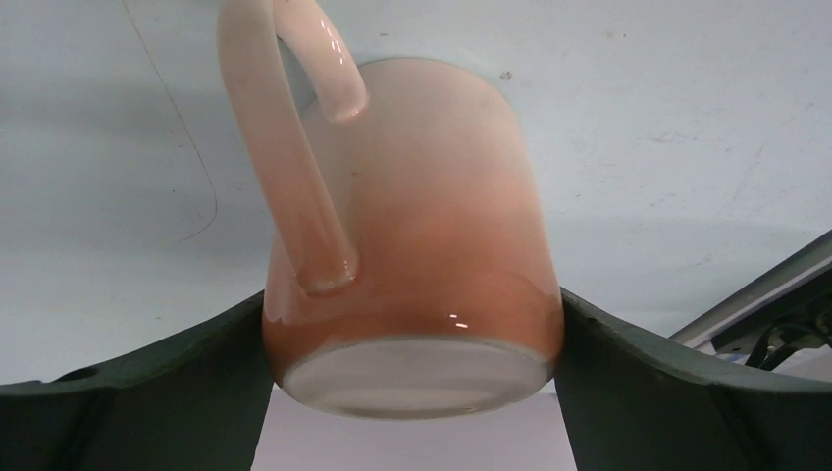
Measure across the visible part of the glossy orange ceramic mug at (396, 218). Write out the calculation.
Actual size ≈ 10.6 cm
Opposite edges: (371, 63), (428, 417)
Size in pixels = √((428 − 371)² + (417 − 63)²) = 359 px
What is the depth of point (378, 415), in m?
0.121
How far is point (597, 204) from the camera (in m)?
0.195
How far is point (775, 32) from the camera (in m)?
0.130
